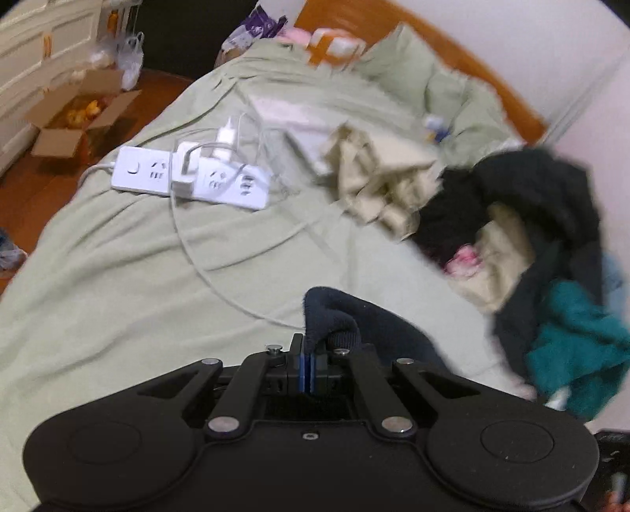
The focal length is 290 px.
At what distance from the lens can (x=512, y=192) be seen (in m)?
0.52

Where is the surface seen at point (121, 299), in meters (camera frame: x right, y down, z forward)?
(-0.193, 0.024, 0.252)

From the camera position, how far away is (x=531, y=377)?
18.41 inches

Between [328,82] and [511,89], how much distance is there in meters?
1.10

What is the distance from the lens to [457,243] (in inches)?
21.64

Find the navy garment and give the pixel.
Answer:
(335, 315)

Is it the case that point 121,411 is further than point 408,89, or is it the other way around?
point 408,89

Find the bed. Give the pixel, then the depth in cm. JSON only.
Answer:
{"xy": [118, 295], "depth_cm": 25.2}

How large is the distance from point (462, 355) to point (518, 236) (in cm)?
34.5

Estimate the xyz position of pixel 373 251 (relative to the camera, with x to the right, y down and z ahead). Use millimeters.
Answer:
(99, -38, 470)

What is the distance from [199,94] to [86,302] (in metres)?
0.47

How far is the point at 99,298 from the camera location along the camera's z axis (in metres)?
0.24

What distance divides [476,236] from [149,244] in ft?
2.13

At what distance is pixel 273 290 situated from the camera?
34.2 centimetres

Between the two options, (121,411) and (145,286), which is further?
(145,286)

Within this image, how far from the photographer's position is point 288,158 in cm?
49.1

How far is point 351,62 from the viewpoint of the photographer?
934 millimetres

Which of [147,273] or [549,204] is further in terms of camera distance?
[549,204]

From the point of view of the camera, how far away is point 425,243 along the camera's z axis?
51.7 cm
